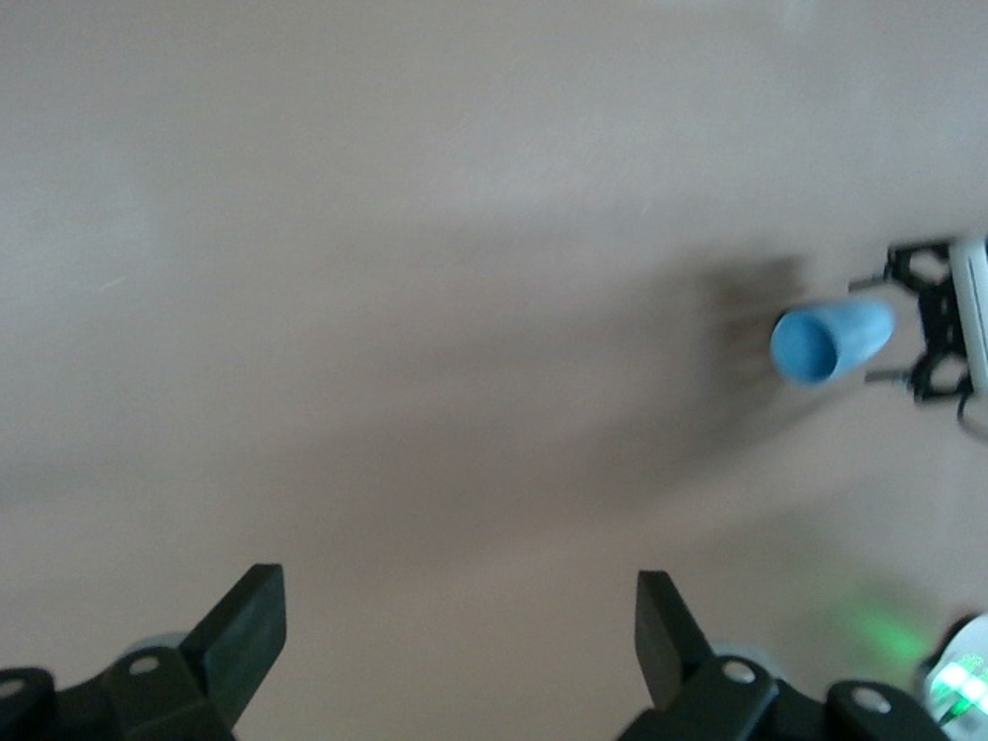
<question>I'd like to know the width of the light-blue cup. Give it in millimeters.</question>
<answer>The light-blue cup measures 69 millimeters across.</answer>
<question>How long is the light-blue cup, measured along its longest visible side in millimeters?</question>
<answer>The span of the light-blue cup along its longest direction is 116 millimeters.</answer>
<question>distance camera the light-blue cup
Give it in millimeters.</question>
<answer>The camera is separated from the light-blue cup by 551 millimeters.</answer>
